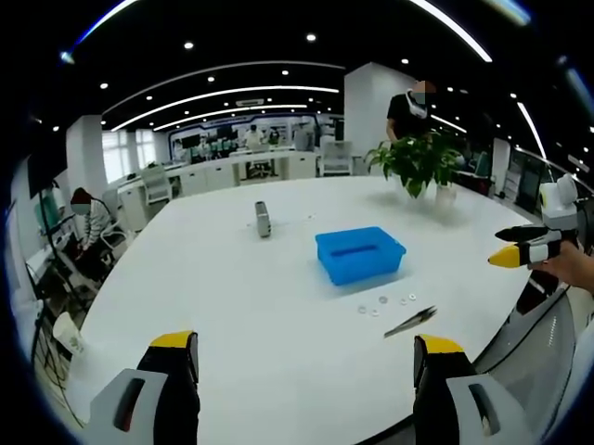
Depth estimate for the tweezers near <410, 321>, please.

280mm

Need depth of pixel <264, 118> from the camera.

4794mm

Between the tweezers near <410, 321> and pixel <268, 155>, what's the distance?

2918mm

